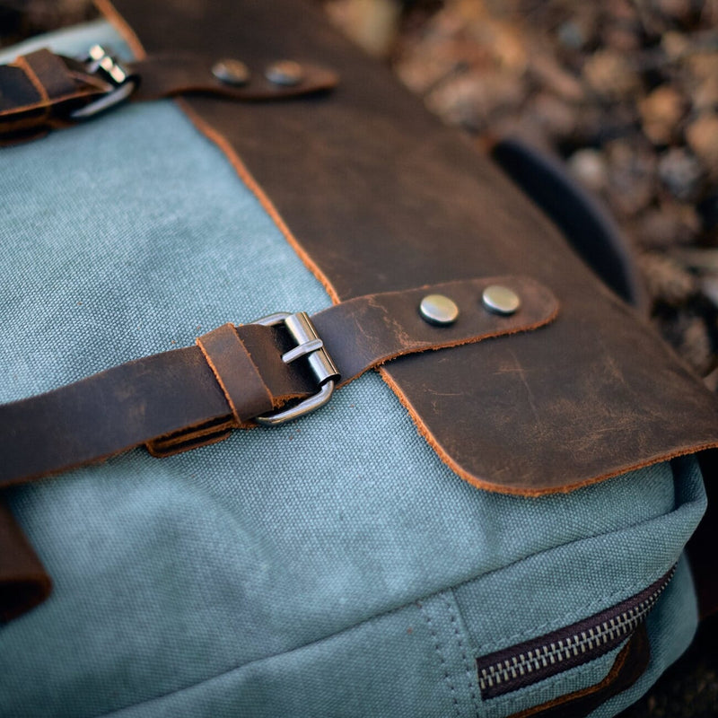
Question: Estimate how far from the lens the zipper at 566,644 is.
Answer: 30.4 centimetres

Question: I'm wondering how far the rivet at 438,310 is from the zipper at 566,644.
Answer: 11.0 centimetres

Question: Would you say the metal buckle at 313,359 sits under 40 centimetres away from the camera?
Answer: yep

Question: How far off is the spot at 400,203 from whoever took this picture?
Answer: 37.0 centimetres

